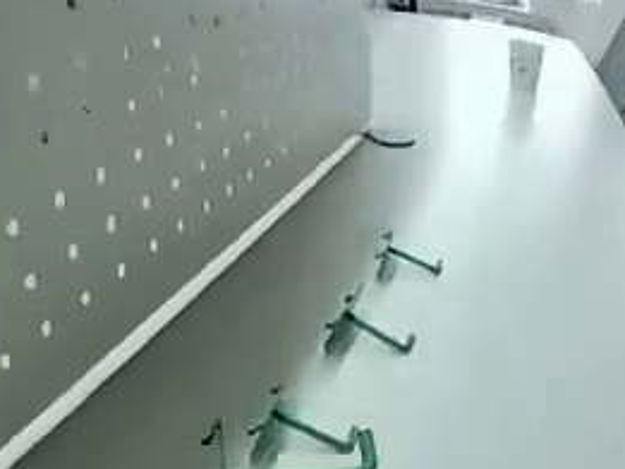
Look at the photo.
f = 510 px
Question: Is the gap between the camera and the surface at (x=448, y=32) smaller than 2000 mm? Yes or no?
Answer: yes

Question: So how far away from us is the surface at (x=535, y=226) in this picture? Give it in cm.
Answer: 40

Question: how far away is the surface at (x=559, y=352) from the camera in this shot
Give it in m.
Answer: 0.27

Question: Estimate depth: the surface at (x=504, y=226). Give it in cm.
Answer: 39

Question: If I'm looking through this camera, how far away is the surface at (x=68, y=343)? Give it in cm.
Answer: 21

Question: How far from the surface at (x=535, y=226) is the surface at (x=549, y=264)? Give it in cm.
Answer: 6

